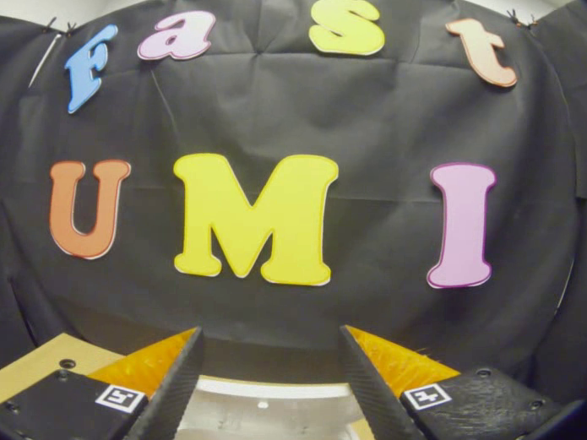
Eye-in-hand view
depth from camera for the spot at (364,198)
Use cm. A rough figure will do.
55 centimetres
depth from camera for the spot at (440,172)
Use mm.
518 millimetres
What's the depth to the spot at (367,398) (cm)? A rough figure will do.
9 centimetres
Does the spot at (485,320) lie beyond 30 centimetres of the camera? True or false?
true
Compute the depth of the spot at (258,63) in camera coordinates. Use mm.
547 millimetres
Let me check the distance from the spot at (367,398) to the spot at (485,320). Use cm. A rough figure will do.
71 centimetres
